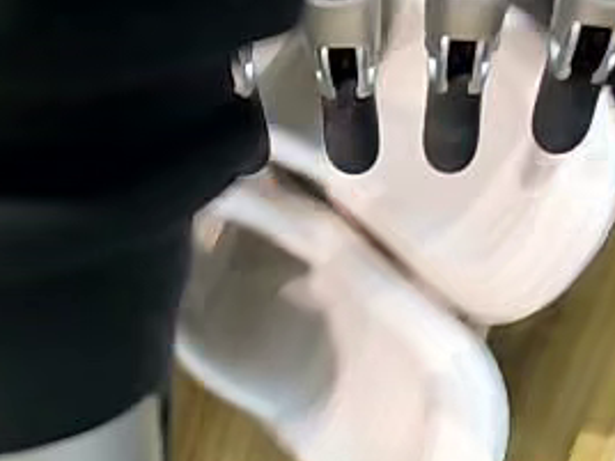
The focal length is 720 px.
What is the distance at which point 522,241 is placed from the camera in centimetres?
22.5

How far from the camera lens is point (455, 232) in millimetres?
248

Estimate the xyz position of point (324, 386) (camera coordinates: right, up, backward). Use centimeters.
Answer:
(0.7, -6.0, -27.5)

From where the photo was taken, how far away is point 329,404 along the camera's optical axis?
0.891ft

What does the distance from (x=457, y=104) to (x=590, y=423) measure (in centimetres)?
30.1

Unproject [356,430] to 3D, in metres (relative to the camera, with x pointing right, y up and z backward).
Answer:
(0.019, -0.073, -0.259)

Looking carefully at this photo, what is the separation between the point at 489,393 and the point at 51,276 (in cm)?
20.4

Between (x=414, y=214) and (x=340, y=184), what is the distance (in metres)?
0.040

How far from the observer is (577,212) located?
0.215 m

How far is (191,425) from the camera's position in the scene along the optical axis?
399 millimetres

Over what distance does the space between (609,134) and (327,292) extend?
119 millimetres

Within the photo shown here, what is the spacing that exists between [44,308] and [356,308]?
0.746 feet

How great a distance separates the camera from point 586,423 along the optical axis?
39.9 centimetres

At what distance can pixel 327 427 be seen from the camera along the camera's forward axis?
269mm

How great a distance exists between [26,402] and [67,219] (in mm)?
15

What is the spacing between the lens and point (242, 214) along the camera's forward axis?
31.3cm

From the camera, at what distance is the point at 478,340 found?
0.807 ft

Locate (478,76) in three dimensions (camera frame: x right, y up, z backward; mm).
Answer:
(36, 32, -157)
